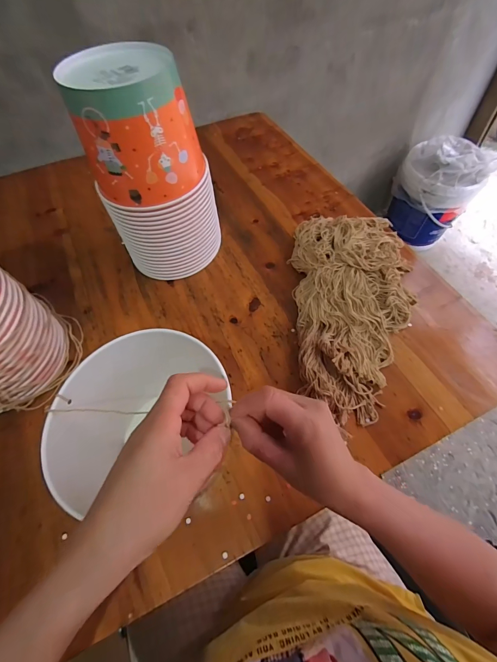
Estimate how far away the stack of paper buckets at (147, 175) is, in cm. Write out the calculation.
Endpoints: (102, 45), (191, 276)
True span: about 35.3 cm
Apparent span = sqrt((191 - 102)^2 + (276 - 45)^2) = 248 px
Focal length: about 310 px
Distance from the camera = focal length * true span / apparent span = 310 * 35.3 / 248 = 44.1 cm
